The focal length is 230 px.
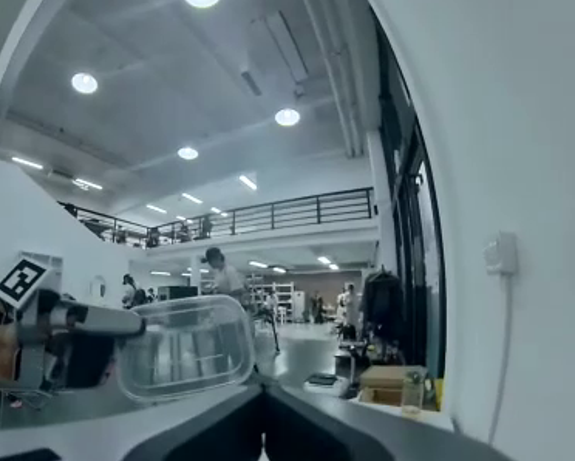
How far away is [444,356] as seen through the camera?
4.510 feet

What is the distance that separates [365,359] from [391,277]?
1316mm

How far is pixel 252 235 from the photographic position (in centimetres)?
622.8

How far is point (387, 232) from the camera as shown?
14.490 feet

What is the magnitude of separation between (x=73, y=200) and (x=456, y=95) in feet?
28.518

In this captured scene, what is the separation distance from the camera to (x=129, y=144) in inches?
217.65

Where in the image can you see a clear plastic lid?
[181,345]

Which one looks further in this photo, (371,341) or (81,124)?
(81,124)

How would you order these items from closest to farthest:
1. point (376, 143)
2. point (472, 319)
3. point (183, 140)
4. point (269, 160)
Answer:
point (472, 319)
point (376, 143)
point (183, 140)
point (269, 160)

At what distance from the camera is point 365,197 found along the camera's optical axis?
594.7cm

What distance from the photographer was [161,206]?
729.1 centimetres

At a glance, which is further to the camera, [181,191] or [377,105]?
[181,191]

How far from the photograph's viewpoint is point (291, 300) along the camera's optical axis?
21.045ft

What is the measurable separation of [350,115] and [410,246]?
3242mm

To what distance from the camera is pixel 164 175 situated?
683.3 cm

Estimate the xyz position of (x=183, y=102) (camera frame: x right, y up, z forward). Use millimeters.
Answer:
(-2250, 2915, 4728)

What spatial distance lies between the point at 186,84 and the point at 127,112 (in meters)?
1.657

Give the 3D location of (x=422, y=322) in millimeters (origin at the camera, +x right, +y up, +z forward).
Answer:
(1492, -951, 2237)
